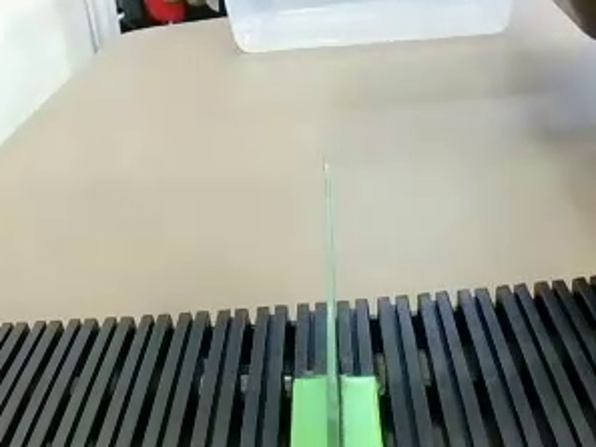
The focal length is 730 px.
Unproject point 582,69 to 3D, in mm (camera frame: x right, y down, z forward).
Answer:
(253, -138, 600)

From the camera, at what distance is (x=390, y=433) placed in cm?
21.6

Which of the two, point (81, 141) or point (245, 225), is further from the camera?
point (81, 141)

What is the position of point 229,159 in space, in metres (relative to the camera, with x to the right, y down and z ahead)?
(-0.046, -0.043, 0.487)

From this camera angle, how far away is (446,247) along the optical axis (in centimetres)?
34.9

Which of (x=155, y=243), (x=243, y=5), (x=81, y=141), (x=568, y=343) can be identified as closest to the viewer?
(x=568, y=343)

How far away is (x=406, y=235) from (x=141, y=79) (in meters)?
0.445

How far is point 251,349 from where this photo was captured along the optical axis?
262mm

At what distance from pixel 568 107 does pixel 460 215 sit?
0.200 metres

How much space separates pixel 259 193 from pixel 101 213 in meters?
0.099

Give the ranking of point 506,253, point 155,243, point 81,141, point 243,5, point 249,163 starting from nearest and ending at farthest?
point 506,253 < point 155,243 < point 249,163 < point 81,141 < point 243,5

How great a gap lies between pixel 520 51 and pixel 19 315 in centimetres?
53.8

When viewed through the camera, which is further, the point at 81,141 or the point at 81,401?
the point at 81,141

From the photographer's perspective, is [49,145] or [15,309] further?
[49,145]

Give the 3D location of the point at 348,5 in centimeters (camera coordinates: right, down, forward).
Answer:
(5.0, -22.2, 70.9)

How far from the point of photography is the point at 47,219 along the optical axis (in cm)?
43.6

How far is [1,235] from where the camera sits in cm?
42.1

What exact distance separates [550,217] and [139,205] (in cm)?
24.1

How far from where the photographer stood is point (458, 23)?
71.7 cm

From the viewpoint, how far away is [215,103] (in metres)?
0.610

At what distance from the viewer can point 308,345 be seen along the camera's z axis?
0.852 ft

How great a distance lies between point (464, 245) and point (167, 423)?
181 millimetres

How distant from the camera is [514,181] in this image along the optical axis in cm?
40.9
